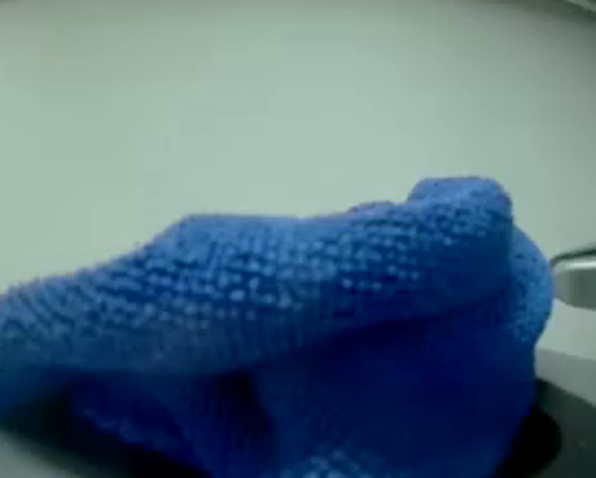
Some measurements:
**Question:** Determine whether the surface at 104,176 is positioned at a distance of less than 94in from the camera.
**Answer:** yes

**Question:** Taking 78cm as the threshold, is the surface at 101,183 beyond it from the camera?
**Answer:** yes

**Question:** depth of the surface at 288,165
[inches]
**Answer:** about 53.8in

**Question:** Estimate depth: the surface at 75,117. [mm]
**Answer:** about 1408mm

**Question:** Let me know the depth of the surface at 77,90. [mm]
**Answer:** about 1409mm

